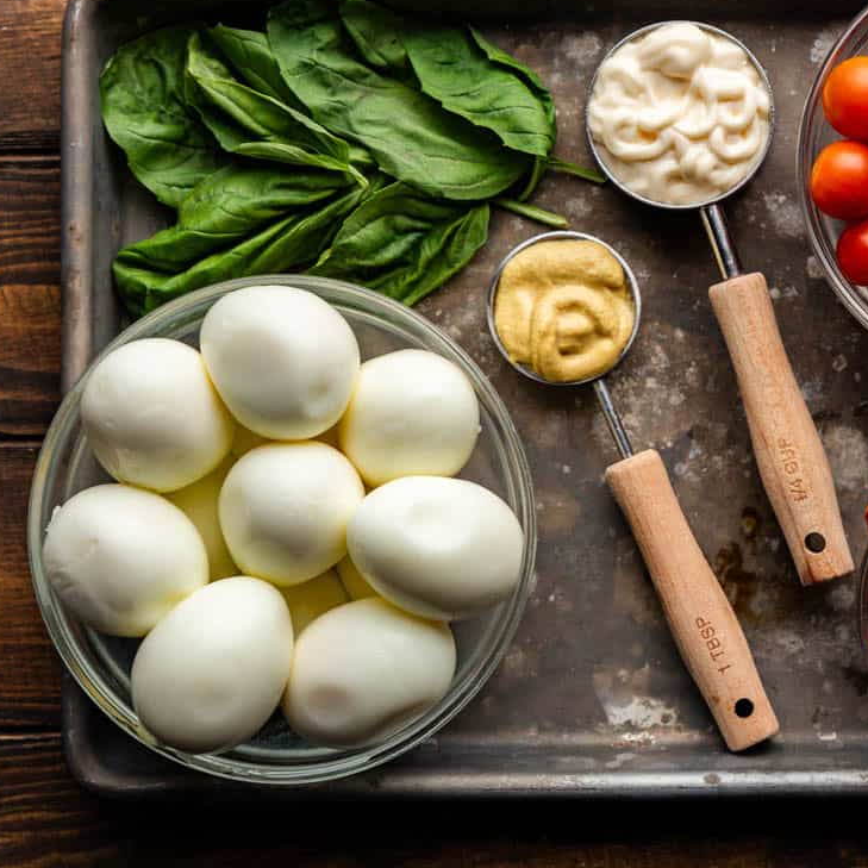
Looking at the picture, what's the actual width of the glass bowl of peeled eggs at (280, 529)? 5.2 inches
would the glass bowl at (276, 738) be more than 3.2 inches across Yes
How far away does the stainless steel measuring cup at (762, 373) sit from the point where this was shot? 19.8 inches
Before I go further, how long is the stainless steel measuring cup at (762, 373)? 6.6 inches
